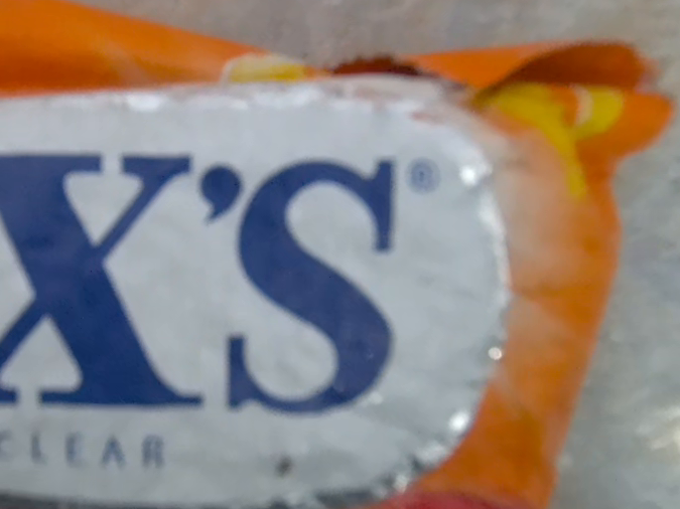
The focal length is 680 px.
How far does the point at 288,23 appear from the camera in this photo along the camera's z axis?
0.085m

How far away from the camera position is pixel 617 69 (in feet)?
0.296

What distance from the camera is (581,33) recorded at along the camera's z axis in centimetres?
8.9

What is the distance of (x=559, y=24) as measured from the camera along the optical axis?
0.292 feet

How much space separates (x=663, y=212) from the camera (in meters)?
0.096

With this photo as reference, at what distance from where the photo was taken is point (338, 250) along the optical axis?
56mm

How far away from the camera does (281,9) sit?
84mm

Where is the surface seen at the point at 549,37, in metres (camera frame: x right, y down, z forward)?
(0.023, -0.024, 0.089)

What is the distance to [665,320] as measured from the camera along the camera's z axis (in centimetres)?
9.9

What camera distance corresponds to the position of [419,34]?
8.7 centimetres
